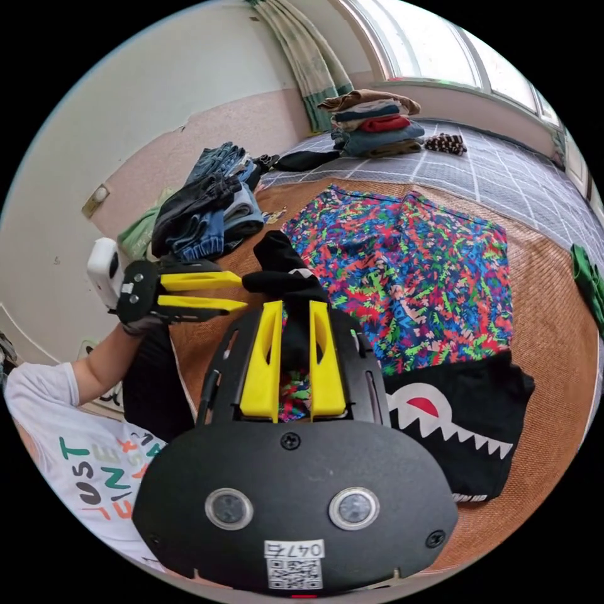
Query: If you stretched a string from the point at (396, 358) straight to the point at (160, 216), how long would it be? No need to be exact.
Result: around 79 centimeters
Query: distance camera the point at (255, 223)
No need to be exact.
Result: around 48 centimeters
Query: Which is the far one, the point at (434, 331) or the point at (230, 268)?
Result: the point at (230, 268)
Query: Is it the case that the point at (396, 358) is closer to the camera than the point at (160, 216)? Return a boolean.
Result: true
